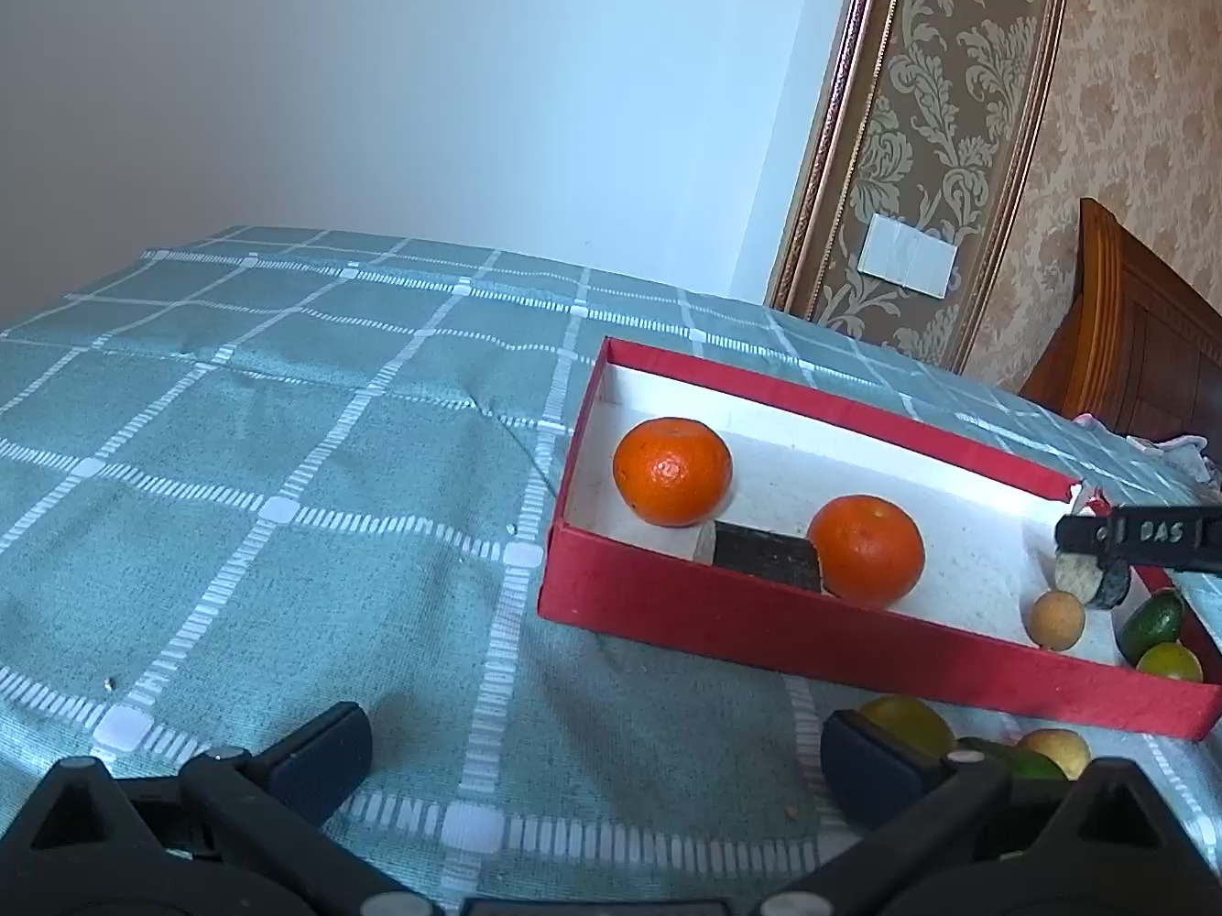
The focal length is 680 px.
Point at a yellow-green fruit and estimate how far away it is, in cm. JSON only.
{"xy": [1071, 747], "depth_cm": 16.7}
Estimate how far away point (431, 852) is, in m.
0.13
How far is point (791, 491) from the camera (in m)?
0.31
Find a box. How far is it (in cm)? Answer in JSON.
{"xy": [984, 508], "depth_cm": 35.4}
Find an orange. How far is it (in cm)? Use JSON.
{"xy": [669, 466], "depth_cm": 24.4}
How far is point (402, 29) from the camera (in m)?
0.63
